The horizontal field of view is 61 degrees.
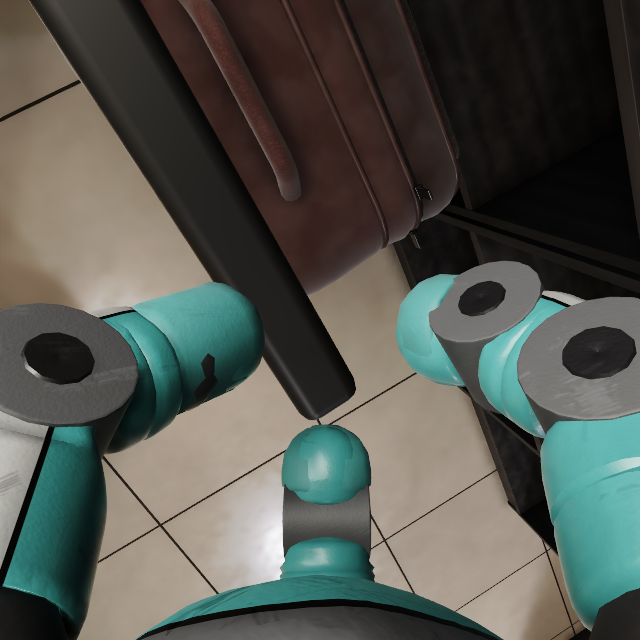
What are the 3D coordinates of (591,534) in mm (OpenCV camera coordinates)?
(30, 24, 61)

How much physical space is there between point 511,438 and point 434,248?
27.07 inches

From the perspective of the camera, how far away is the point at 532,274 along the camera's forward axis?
0.097m

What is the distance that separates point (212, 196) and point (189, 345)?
0.333 ft

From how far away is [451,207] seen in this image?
97.4cm

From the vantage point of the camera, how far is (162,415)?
0.296 feet

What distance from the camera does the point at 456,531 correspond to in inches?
71.94

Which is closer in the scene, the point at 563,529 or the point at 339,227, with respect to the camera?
the point at 563,529

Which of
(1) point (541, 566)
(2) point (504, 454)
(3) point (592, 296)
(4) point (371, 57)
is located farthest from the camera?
(1) point (541, 566)

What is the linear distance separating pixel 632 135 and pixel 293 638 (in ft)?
2.036

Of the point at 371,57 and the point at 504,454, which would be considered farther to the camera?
the point at 504,454

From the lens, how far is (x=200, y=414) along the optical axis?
137.8 cm

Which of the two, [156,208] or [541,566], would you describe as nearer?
[156,208]

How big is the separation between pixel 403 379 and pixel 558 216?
832 mm

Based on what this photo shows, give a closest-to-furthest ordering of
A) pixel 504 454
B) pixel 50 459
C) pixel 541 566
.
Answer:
1. pixel 50 459
2. pixel 504 454
3. pixel 541 566

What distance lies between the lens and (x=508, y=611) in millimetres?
2075

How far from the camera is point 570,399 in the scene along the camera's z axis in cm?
7.4

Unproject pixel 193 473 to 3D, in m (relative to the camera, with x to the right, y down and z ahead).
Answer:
(-0.331, 0.401, 1.431)

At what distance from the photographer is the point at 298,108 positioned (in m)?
0.526

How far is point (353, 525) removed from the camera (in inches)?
5.10

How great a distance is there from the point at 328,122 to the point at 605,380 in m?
0.510

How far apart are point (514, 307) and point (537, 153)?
925 millimetres

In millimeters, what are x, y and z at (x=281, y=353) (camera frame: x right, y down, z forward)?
(-15, 13, 214)
